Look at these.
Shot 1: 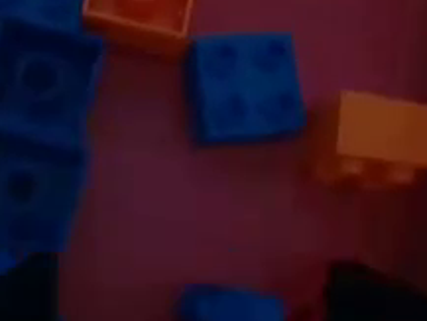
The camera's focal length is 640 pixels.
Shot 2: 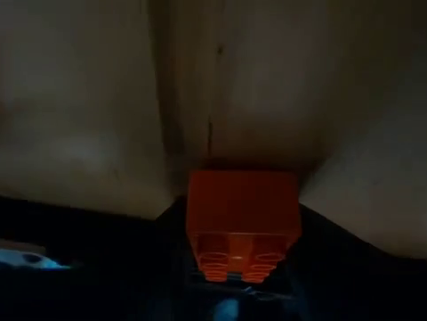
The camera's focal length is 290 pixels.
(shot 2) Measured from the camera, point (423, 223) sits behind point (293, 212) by 1.2 inches.
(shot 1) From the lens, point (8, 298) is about 3.2 inches away.
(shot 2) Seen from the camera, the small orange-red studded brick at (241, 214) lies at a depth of 3.1 inches.
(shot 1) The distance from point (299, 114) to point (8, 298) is 5.5 inches.
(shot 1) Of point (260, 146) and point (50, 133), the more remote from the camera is point (260, 146).
